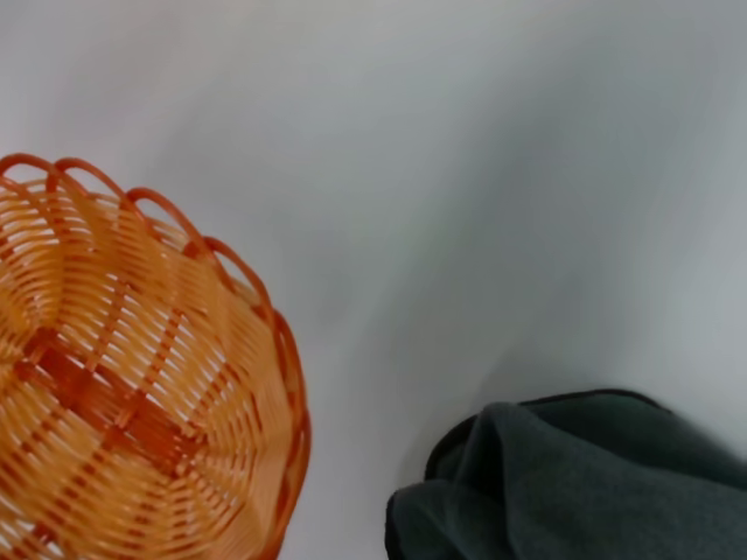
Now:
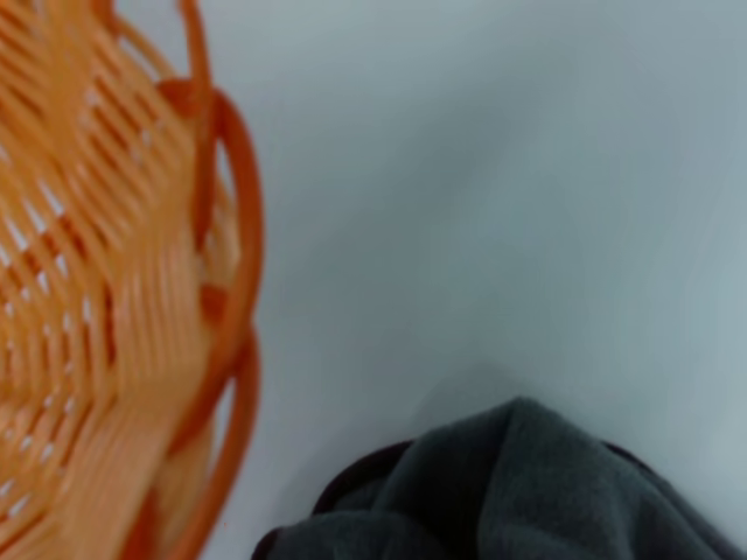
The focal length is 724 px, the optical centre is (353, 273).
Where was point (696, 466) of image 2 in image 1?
[706, 399]
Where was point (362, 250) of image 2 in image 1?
[420, 290]
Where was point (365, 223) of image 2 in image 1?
[418, 270]
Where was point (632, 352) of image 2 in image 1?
[638, 323]
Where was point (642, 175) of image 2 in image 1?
[619, 188]
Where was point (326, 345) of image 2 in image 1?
[409, 363]
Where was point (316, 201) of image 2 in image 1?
[380, 263]
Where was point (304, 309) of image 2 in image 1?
[388, 341]
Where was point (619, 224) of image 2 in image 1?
[608, 229]
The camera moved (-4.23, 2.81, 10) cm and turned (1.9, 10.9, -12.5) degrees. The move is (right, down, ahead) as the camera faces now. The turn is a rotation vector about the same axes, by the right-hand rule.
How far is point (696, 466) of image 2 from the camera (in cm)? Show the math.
In image 1: (706, 399)
Lens distortion: small
With the camera's turn undone = (706, 399) rotated by (-1.9, -10.9, 12.5) degrees = (516, 470)
Shift in x = 516 - 696 = -180 px
Pixels from centre = 516 - 353 = 163 px
Depth = (focal length · move right - pixels from centre · move ahead) / shift = (724 · (-4.23) - 163 · 10) / (-180) = (-3062.52 - 1630) / (-180) = -4692.52 / (-180) = 26.1 cm
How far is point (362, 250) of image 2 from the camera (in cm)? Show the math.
In image 1: (420, 290)
Lens distortion: small
With the camera's turn undone = (420, 290) rotated by (-1.9, -10.9, 12.5) degrees = (275, 313)
Shift in x = 275 - 362 = -87 px
Pixels from centre = 275 - 353 = -78 px
Depth = (focal length · move right - pixels from centre · move ahead) / shift = (724 · (-4.23) - (-78) · 10) / (-87) = (-3062.52 - (-780)) / (-87) = -2282.52 / (-87) = 26.2 cm
